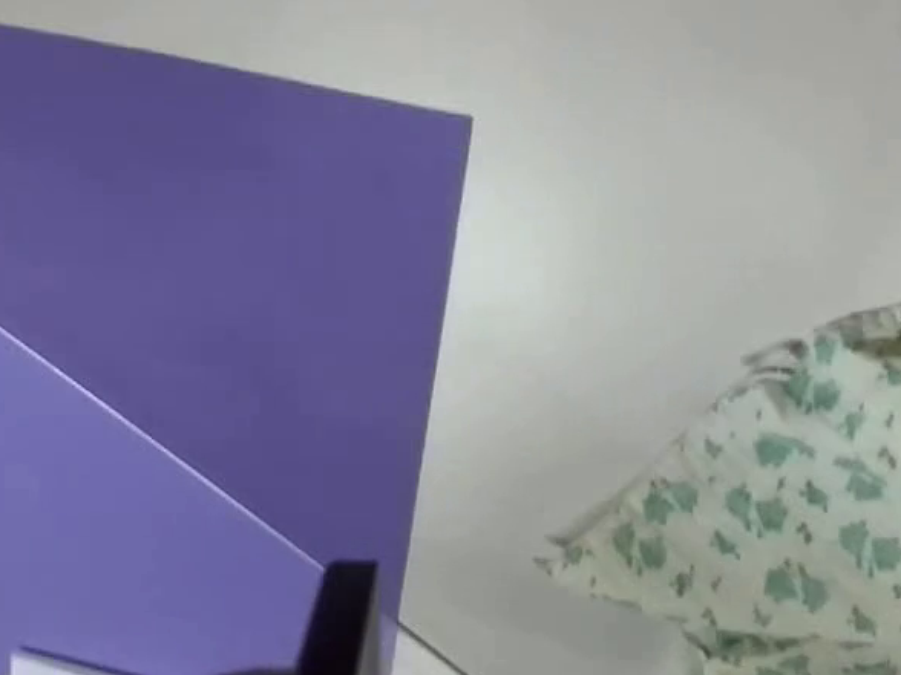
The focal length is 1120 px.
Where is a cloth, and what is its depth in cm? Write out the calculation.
Position in the image: (808, 534)
Edge pixels: (679, 437), (895, 674)
Size in pixels = √((895 - 679)² + (674 - 437)²) = 321 px
Real size ≈ 15.0 cm
Depth = focal length · real size / size in pixels = 1120 · 15.0 / 321 = 52.3 cm
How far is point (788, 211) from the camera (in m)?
0.45
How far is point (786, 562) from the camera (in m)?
0.48
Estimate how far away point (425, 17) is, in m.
0.44
